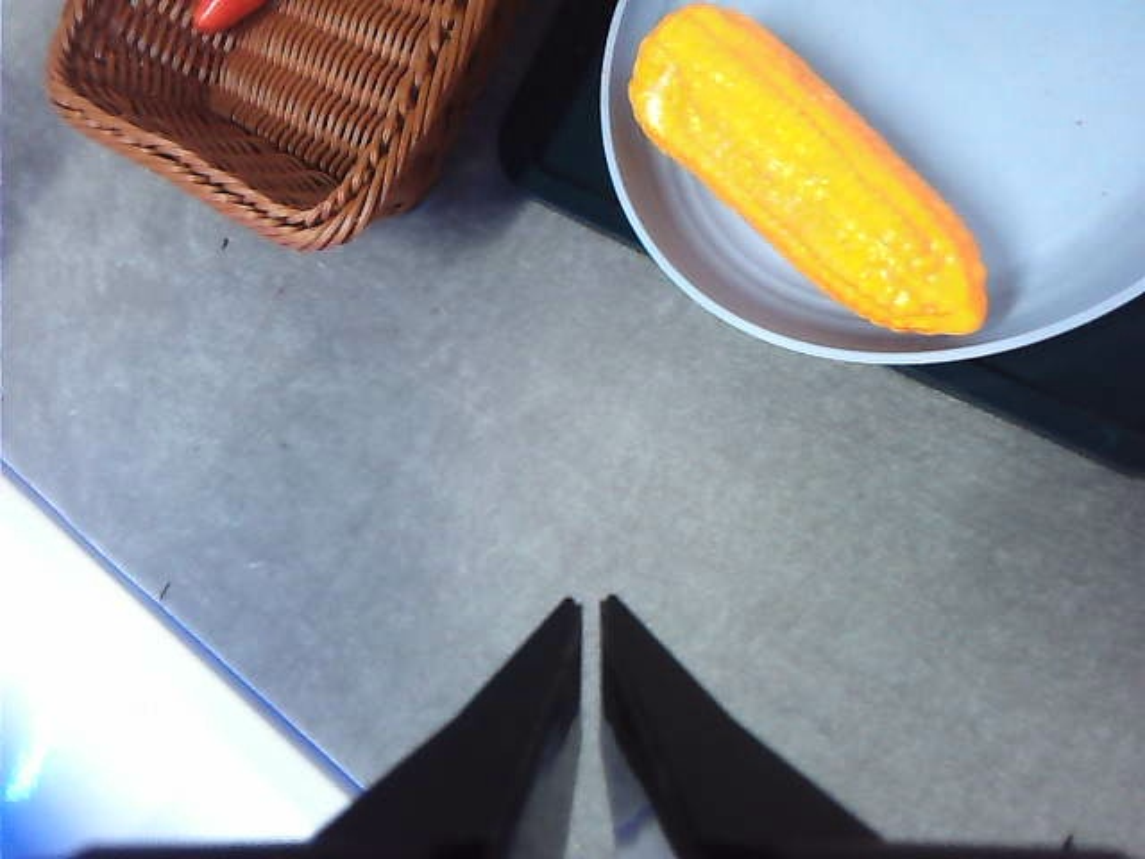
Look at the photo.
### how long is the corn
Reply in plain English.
Somewhere around 0.134 m.

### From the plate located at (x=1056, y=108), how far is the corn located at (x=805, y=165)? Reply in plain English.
Around 0.087 m, point to point.

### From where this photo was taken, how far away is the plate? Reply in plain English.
Its depth is about 0.249 m.

